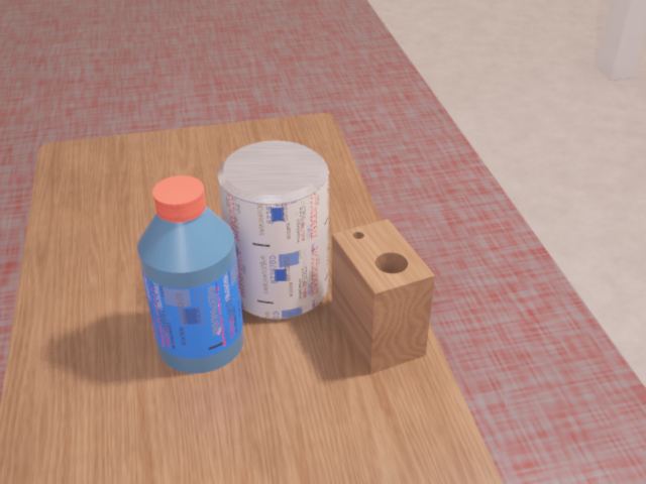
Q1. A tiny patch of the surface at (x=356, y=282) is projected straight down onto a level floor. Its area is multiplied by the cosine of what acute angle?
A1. 90°

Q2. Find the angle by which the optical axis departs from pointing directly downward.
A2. 51°

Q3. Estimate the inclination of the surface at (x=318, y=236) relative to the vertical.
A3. 0°

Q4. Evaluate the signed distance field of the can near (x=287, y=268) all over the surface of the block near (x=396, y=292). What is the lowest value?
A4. 10 mm

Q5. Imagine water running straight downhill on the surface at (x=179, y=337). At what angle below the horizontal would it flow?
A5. 90°

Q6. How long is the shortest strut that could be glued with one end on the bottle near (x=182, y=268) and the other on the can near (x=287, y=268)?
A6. 9 mm

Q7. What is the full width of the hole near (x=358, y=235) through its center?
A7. 8 mm

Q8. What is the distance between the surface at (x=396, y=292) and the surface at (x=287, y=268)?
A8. 84 mm

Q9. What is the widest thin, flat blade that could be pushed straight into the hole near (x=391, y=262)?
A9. 21 mm

